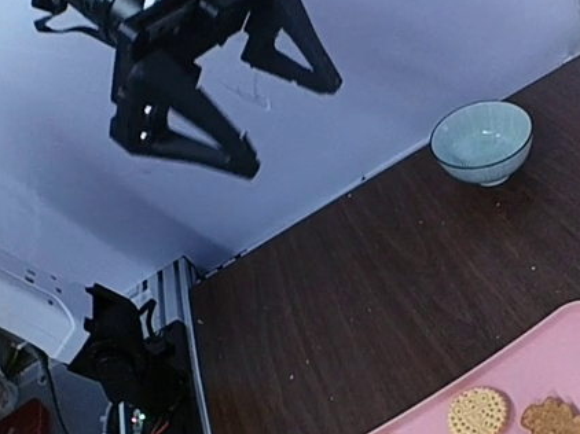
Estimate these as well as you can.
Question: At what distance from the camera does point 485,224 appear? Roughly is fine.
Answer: about 18 inches

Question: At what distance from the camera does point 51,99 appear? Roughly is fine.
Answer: about 20 inches

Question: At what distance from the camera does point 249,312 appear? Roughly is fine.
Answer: about 21 inches

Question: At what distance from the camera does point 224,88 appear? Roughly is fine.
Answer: about 21 inches

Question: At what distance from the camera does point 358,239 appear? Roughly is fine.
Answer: about 21 inches

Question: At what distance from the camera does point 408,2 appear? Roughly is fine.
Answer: about 21 inches

